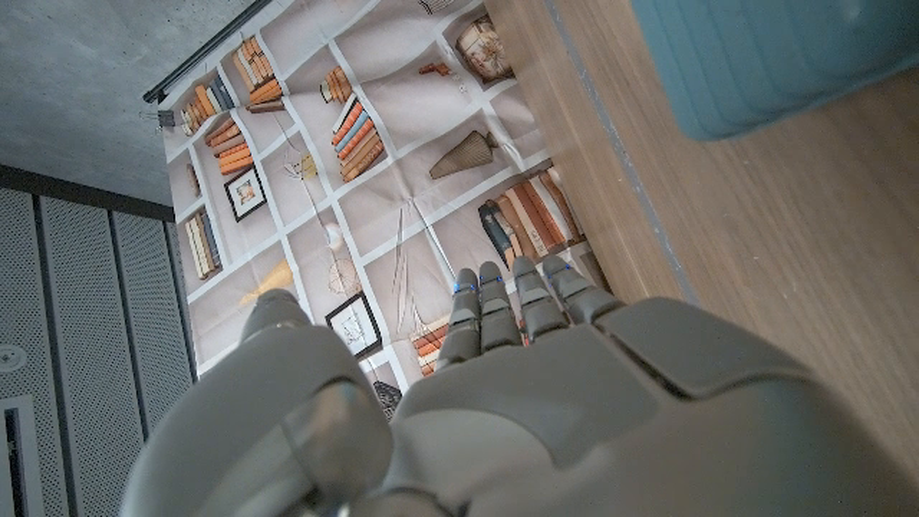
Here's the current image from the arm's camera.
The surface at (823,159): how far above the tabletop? 0.0 cm
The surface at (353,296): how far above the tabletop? 42.9 cm
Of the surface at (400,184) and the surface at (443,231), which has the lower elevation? the surface at (443,231)
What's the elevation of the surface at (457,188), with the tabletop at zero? 17.1 cm
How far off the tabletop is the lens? 12.6 cm
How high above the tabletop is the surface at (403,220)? 28.8 cm
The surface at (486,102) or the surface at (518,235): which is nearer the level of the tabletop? the surface at (486,102)
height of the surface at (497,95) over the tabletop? 4.2 cm
